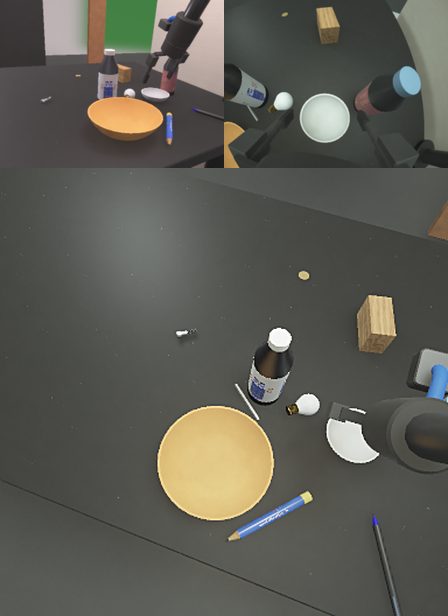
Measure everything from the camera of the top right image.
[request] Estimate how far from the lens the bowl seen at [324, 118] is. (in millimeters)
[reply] 214
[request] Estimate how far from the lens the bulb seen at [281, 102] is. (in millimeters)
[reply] 186
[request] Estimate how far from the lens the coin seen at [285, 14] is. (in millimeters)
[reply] 307
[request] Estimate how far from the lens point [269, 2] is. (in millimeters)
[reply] 341
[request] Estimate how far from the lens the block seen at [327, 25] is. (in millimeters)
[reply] 223
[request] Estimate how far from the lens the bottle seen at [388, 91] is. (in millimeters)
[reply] 112
